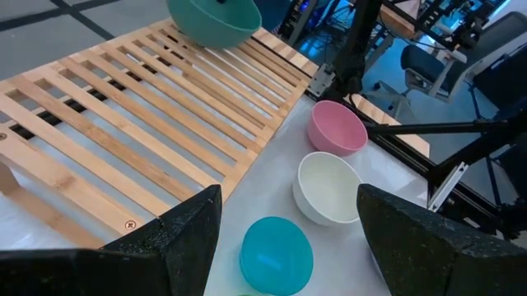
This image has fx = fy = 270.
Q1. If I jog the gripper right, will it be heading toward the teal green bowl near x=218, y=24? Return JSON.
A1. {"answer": false}

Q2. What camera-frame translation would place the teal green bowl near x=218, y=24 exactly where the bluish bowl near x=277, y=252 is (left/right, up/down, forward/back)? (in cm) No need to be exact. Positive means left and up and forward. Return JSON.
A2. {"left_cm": -8, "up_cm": -34, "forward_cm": 9}

